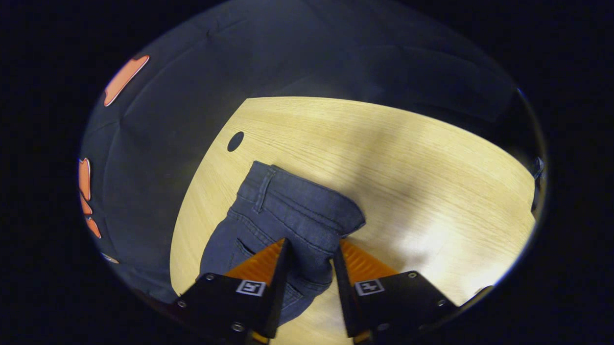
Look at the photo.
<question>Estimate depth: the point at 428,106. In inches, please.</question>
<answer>19 inches</answer>
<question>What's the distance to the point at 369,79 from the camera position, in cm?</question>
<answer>49 centimetres</answer>
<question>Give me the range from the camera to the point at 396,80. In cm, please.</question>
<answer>44 centimetres</answer>
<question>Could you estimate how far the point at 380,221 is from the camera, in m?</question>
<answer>0.13 metres</answer>
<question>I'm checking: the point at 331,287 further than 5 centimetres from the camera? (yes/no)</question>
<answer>yes</answer>
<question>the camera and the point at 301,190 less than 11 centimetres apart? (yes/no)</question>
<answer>no</answer>
